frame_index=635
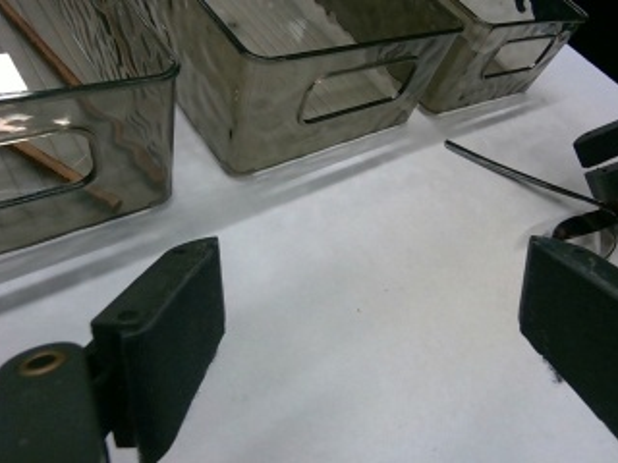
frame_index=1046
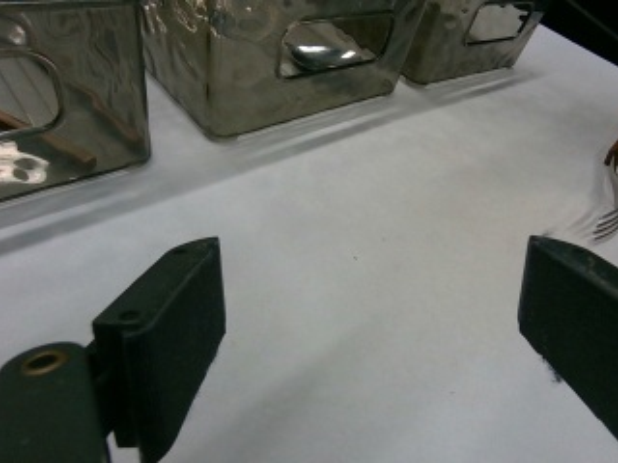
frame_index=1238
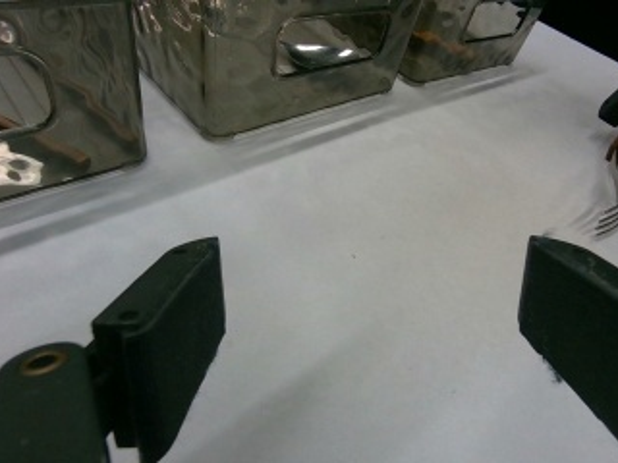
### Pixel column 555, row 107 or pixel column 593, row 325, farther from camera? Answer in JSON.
{"value": "pixel column 555, row 107"}

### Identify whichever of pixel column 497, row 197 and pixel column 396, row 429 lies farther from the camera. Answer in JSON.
{"value": "pixel column 497, row 197"}

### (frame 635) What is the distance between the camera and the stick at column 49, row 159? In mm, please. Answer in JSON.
{"value_mm": 201}

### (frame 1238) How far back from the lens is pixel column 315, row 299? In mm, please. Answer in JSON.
{"value_mm": 170}

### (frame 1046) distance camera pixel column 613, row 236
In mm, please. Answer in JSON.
{"value_mm": 239}

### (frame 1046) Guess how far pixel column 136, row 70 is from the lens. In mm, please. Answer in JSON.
{"value_mm": 171}

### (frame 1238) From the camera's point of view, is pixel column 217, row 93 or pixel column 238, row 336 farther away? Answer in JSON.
{"value": "pixel column 217, row 93"}

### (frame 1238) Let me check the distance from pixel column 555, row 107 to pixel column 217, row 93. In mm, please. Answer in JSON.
{"value_mm": 289}

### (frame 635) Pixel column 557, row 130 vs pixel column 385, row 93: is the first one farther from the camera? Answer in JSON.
{"value": true}

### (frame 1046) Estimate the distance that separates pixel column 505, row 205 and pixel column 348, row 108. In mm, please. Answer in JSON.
{"value_mm": 117}

